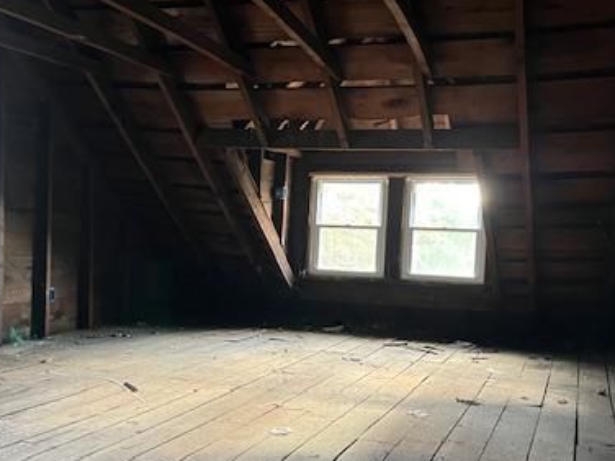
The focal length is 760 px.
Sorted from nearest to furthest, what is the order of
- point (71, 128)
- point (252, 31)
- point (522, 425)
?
point (522, 425)
point (252, 31)
point (71, 128)

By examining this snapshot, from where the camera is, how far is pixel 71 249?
6.03 meters

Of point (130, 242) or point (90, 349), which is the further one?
point (130, 242)

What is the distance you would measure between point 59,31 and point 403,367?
121 inches

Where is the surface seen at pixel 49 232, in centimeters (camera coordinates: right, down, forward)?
(-198, 2, 567)

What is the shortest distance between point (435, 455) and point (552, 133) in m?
2.40

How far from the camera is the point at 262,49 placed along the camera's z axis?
186 inches

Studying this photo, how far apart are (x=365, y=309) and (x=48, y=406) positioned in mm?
3980

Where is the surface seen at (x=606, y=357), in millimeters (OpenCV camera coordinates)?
(2248, 965, 5931)

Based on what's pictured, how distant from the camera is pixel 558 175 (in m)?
5.06

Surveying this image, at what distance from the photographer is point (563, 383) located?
4.86m

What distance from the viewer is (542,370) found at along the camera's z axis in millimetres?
5312

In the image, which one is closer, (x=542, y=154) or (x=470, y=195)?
(x=542, y=154)

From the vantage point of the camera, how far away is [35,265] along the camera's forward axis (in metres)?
5.63

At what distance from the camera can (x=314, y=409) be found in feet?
12.6

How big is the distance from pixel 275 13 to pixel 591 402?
8.86 feet

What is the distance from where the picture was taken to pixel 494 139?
481 centimetres

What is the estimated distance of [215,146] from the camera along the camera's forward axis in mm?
5398

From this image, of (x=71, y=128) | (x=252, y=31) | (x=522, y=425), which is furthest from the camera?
(x=71, y=128)

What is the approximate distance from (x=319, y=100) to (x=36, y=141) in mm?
2186

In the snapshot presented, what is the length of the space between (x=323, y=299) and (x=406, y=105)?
9.04 ft

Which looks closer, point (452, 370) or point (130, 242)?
point (452, 370)

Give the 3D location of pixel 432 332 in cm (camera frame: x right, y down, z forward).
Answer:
(111, 92, 687)
